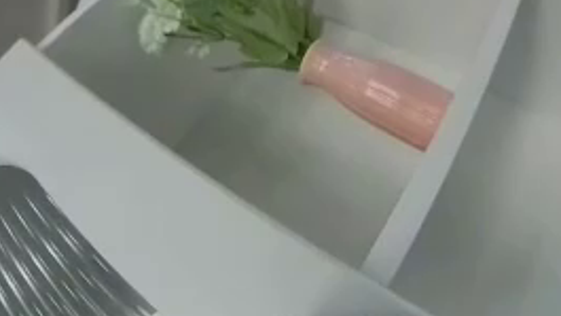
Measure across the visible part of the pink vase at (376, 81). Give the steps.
Physical size ≈ 5.0 cm
Opposite edges: (360, 115), (386, 62)
Size in pixels = √((386 − 360)² + (115 − 62)²) = 59 px
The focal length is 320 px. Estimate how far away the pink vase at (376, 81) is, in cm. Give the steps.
Distance = focal length × physical size ÷ size in pixels = 320 × 5.0 ÷ 59 = 27.1 cm
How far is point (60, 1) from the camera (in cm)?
299.6
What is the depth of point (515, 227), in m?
0.374
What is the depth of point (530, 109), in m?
0.442
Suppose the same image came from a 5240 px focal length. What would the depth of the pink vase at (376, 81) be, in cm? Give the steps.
Distance = focal length × physical size ÷ size in pixels = 5240 × 5.0 ÷ 59 = 444.1 cm
